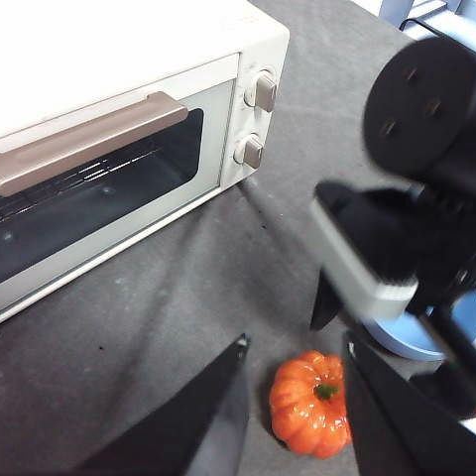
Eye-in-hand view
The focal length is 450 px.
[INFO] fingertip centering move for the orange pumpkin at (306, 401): 0.6 centimeters to the right; 18.0 centimeters down
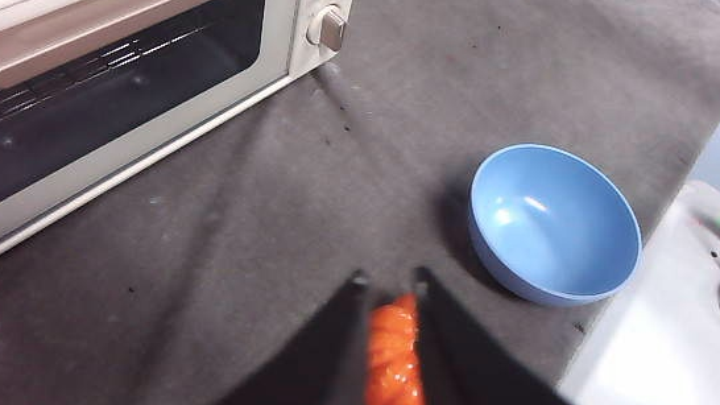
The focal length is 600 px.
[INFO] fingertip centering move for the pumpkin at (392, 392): 0.1 centimeters to the left; 19.3 centimeters down
